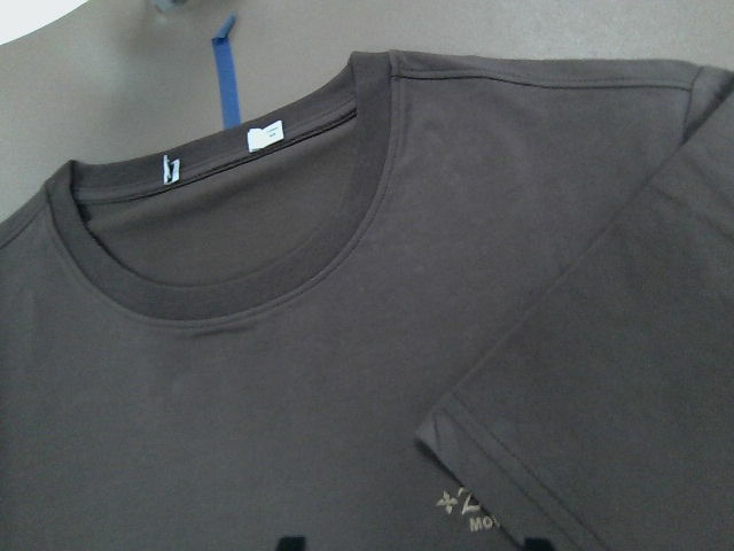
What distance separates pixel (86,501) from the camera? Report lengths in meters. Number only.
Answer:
0.293
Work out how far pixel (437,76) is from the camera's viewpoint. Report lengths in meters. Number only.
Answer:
0.278
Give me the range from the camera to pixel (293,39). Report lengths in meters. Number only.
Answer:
0.312
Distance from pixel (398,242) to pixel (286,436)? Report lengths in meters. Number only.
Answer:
0.112
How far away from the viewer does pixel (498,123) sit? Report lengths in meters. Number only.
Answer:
0.262
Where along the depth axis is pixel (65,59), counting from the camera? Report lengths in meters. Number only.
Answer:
0.373
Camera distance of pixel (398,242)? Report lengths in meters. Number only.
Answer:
0.266
